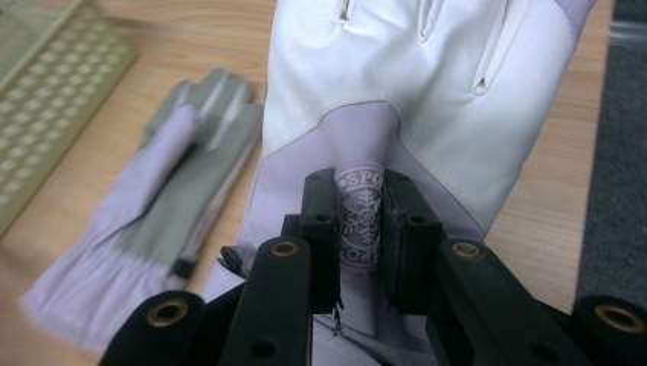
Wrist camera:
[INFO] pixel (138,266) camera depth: 24 centimeters
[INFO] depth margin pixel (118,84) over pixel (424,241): 31 centimeters
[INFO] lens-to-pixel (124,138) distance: 34 centimeters
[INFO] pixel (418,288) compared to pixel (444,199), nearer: pixel (418,288)
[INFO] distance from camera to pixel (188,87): 33 centimeters
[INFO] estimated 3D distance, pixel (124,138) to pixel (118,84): 9 centimeters
